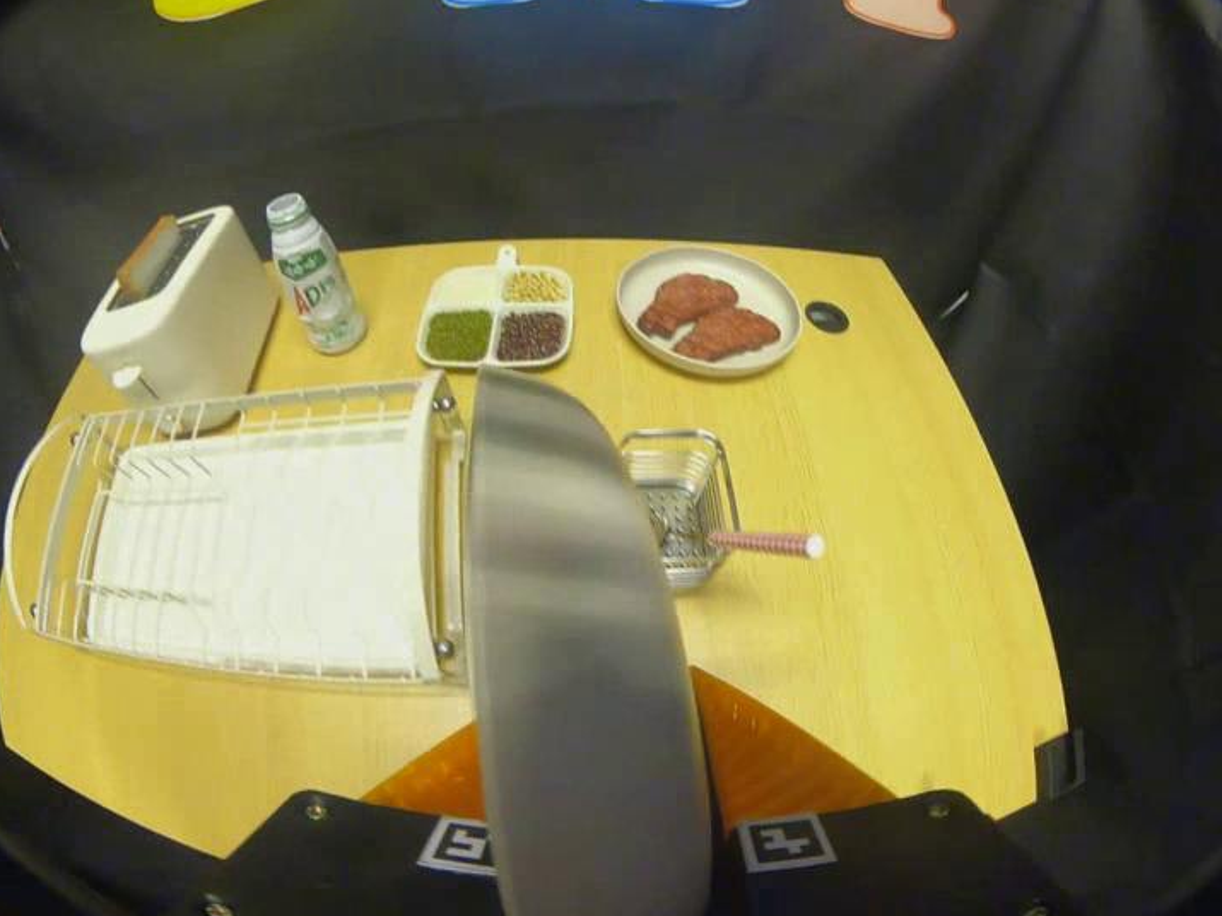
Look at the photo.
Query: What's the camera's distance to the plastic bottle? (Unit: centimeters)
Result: Estimated at 40.4 centimeters.
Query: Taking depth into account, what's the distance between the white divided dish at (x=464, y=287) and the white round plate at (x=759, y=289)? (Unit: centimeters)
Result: Roughly 33.1 centimeters in a straight line.
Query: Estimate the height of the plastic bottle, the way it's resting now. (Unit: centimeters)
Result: Its top is 19.6 centimeters up.
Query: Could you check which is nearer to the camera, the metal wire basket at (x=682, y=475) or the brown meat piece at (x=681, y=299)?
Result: The metal wire basket, by the look of it.
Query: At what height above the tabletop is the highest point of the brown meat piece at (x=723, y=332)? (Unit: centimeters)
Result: It reaches 2.1 centimeters.
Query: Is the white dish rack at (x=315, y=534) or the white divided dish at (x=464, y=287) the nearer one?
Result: The white dish rack.
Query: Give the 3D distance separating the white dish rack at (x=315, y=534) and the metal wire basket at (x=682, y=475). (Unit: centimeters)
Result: Close to 31.0 centimeters.
